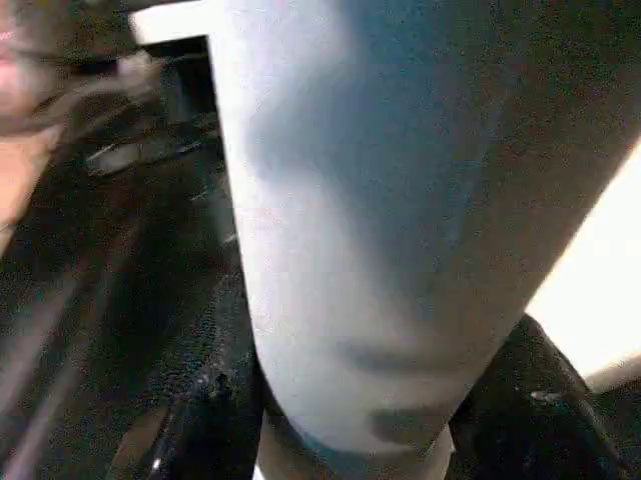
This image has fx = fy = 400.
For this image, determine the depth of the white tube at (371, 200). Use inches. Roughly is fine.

2 in from the camera.

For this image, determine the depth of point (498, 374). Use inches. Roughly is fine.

3 in from the camera.

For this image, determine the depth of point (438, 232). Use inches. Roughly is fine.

2 in from the camera.

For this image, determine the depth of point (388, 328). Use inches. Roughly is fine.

2 in from the camera.

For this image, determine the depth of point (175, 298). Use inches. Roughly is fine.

8 in from the camera.

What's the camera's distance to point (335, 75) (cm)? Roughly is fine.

Approximately 4 cm.

